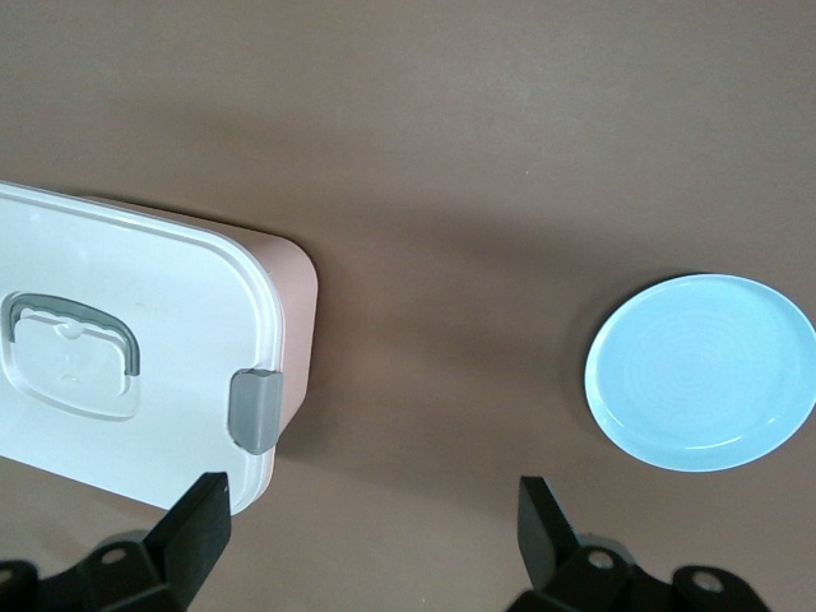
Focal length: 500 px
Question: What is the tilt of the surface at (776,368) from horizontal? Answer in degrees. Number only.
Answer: 10

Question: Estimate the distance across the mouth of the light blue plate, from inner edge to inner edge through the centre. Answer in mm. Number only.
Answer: 175

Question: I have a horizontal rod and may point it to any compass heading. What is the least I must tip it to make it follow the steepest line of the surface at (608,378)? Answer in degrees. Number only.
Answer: 11

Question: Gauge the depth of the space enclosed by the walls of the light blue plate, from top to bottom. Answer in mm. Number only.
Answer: 12

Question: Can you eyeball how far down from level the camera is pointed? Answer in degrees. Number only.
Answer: 69

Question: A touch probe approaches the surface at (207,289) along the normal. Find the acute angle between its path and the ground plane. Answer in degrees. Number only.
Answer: 89

